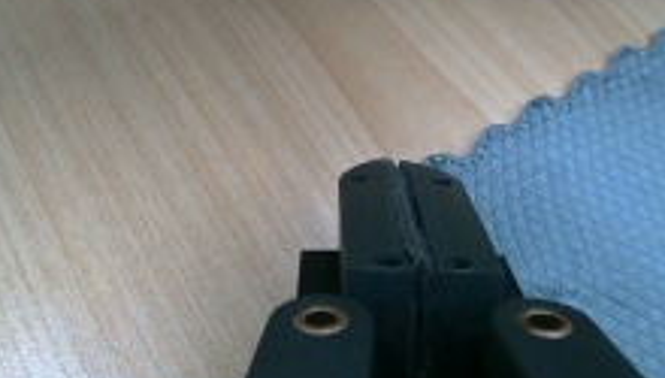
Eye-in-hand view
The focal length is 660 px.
Question: Which of the spot at (49, 13) or the spot at (433, 228) is the shorter distance from the camera?
Answer: spot at (433, 228)

Question: Give me the depth of the spot at (185, 86). Answer in millimetres. Digits only.
Answer: 135

Question: Using depth, how far is the spot at (503, 228) from the spot at (49, 13), in millimetres? Digits only.
Answer: 105

Question: Compute the depth of the spot at (324, 98) in camera coordinates. Answer in millimetres. Digits only.
Answer: 136

Question: In this image, which is closer: the spot at (503, 228) or the spot at (334, 16)?
Answer: spot at (503, 228)

Question: Could you work out the distance between the spot at (122, 28) and the spot at (324, 98), in millimetres? Digits only.
Answer: 47

